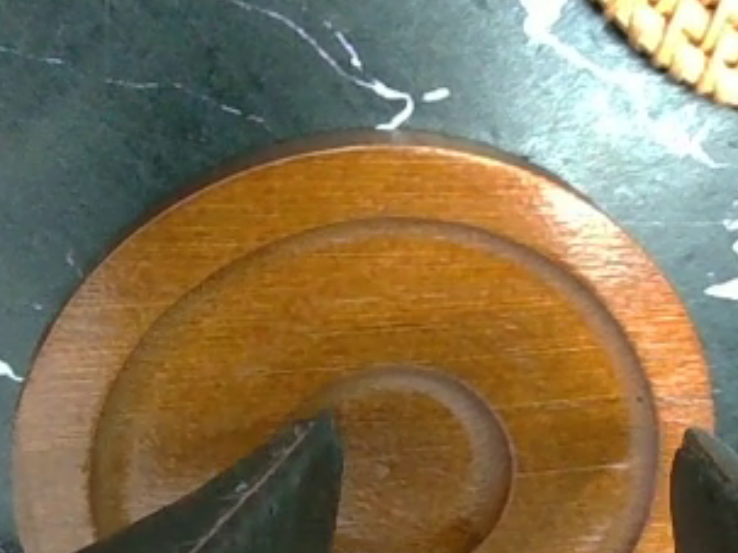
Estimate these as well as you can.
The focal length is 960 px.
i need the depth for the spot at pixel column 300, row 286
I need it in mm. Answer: 141 mm
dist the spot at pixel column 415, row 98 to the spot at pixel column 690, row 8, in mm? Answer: 42 mm
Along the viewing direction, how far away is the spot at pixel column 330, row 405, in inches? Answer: 5.9 in
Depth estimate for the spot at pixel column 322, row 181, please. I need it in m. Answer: 0.135 m
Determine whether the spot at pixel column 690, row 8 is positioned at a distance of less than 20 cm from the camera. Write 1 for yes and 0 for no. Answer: 1
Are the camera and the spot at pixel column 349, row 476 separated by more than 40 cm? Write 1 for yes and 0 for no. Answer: 0
